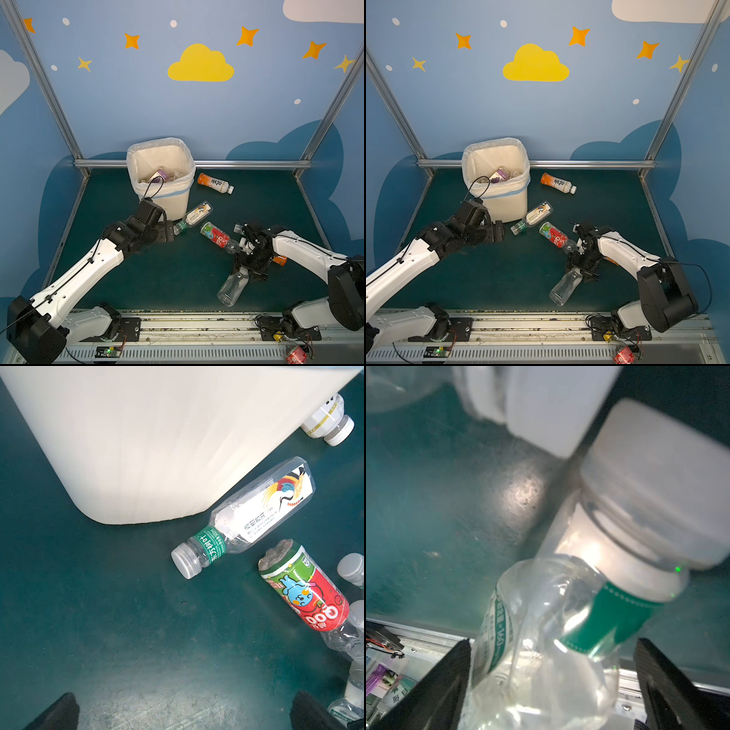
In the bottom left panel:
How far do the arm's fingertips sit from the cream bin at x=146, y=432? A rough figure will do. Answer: 12 cm.
